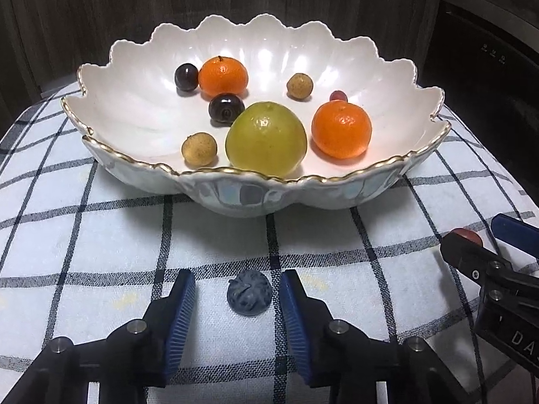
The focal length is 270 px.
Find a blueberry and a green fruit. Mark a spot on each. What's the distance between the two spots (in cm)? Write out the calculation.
Blueberry: pixel (251, 289), depth ~ 11.8 cm
Green fruit: pixel (265, 141), depth ~ 13.9 cm
Gap in the image plane ~ 7.3 cm
Depth gap = 13.9 - 11.8 = 2.1 cm
Total distance = sqrt(gap in the image plane**2 + depth gap**2) = sqrt(7.3**2 + 2.1**2) = 7.6 cm
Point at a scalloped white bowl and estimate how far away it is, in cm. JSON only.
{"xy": [132, 117], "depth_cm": 20.0}
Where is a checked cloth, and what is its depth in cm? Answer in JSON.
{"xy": [54, 249], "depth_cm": 14.1}
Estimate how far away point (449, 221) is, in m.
0.152
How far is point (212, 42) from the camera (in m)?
0.263
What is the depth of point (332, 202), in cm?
11.7
